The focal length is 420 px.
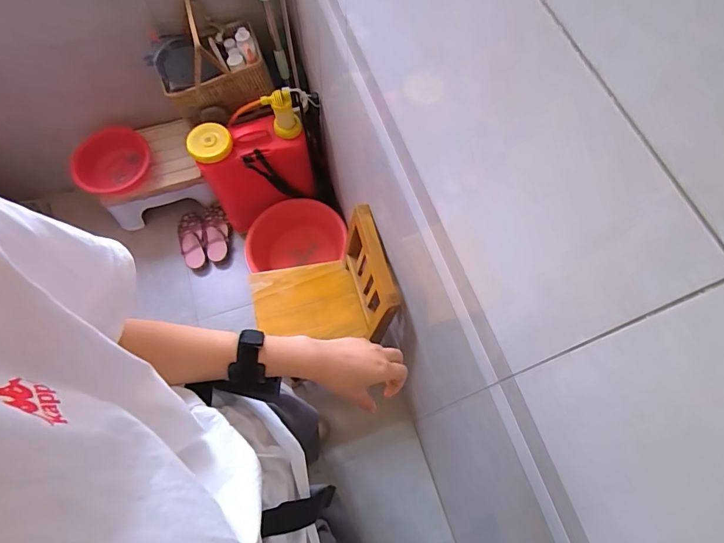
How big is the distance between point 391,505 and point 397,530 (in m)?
0.068

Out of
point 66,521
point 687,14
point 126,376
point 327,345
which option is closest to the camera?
point 66,521

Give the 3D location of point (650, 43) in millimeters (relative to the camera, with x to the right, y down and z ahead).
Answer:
(1271, -1005, 1835)

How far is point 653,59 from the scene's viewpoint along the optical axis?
189.6 cm

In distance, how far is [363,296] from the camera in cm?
107.8

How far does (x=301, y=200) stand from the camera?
151.3 cm

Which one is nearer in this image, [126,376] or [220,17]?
[126,376]

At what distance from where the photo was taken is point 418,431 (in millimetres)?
1296

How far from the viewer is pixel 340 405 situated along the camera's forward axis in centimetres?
133.5

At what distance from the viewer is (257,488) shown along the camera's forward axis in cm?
33.7

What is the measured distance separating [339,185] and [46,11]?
937 millimetres

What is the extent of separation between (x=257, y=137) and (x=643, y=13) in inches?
67.68

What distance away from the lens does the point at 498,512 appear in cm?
118.5

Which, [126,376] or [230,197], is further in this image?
[230,197]

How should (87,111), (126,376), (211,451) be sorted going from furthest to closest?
(87,111) > (211,451) > (126,376)

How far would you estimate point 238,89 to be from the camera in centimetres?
124.2

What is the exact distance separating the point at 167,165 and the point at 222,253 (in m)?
0.351

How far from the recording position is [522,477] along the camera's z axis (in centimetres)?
118.5

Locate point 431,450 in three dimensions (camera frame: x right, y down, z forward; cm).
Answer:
(21.4, 54.8, 128.7)

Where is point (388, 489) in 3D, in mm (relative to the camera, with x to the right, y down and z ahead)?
(82, 664, 1282)

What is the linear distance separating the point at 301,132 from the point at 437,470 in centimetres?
110.1

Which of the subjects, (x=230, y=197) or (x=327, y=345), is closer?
(x=327, y=345)

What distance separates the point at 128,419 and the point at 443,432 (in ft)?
3.780
